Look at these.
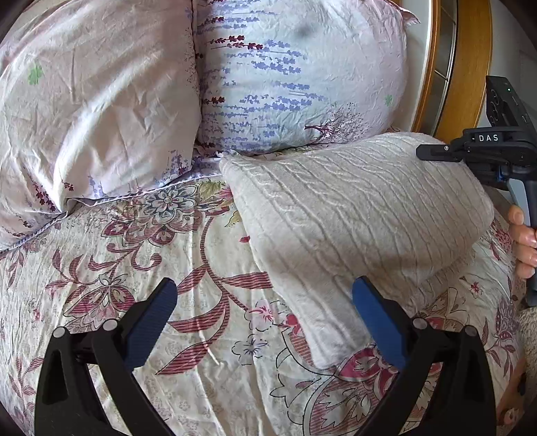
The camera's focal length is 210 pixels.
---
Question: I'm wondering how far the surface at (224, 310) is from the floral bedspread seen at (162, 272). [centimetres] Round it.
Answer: 7

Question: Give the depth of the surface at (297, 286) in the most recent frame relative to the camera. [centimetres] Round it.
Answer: 13

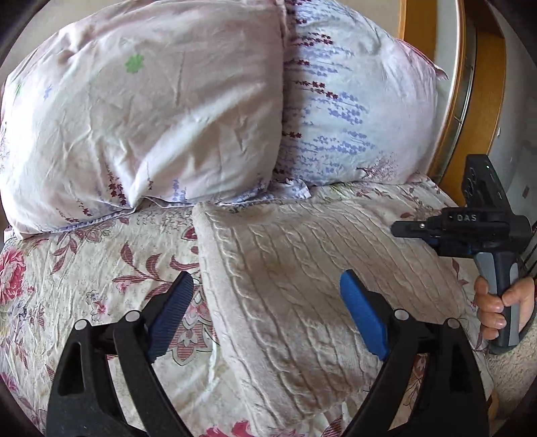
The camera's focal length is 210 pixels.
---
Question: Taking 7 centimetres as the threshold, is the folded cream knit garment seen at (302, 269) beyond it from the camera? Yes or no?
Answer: yes

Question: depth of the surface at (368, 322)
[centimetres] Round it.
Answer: 7

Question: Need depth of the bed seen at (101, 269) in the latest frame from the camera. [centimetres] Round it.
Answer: 18

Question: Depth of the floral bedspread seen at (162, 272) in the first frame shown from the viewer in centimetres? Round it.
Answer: 17

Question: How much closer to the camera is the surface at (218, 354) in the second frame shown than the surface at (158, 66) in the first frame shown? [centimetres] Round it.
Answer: 2

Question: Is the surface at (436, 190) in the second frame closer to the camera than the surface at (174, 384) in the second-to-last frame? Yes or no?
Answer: no

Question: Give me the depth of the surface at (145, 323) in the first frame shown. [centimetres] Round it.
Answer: 7

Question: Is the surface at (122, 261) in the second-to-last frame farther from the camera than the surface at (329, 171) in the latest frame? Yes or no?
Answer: no

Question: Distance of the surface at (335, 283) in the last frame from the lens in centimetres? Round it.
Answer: 15

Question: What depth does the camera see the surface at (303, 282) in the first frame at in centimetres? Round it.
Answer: 13

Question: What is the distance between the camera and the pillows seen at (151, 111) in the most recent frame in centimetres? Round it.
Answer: 17

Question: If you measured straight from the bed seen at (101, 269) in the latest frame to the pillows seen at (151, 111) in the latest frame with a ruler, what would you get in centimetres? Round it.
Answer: 19

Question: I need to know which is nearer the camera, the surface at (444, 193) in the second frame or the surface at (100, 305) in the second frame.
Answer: surface at (100, 305) in the second frame

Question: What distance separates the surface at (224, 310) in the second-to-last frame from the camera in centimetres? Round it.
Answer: 15

